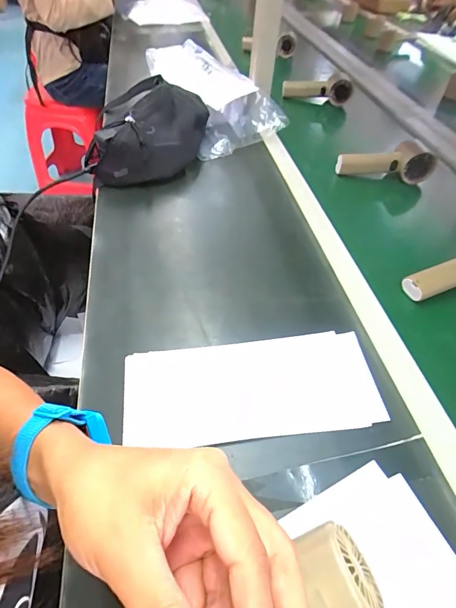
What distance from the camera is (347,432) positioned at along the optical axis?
1.079 feet

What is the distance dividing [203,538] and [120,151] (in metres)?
0.548

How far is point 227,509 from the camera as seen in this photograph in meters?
0.151

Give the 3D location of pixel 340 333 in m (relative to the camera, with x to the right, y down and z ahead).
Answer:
(0.124, 0.032, 0.396)

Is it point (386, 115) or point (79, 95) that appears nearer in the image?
point (386, 115)

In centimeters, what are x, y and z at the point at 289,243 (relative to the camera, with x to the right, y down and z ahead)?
(8.6, -8.5, 50.3)

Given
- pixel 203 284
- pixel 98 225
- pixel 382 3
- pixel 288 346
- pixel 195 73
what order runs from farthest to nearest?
pixel 382 3, pixel 195 73, pixel 98 225, pixel 203 284, pixel 288 346

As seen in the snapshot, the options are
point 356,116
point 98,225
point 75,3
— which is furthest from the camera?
point 75,3

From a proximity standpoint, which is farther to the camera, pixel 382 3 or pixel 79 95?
pixel 382 3

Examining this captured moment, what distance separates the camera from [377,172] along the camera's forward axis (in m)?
0.627

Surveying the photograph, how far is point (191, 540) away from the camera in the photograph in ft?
0.569

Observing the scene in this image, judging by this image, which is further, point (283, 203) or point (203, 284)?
point (283, 203)

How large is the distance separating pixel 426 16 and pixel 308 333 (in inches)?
82.75

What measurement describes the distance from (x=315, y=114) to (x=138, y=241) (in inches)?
23.11

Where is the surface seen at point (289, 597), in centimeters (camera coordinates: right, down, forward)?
(2.5, 11.9, 14.6)

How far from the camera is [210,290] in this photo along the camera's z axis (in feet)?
1.487

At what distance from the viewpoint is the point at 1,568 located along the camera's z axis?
0.595ft

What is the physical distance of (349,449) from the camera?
0.320 meters

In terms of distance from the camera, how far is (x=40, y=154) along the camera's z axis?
153.1cm

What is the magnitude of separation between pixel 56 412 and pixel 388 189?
624mm

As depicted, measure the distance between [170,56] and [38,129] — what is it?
97.4cm

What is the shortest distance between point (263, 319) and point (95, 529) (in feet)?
0.980

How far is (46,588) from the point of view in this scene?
257 mm
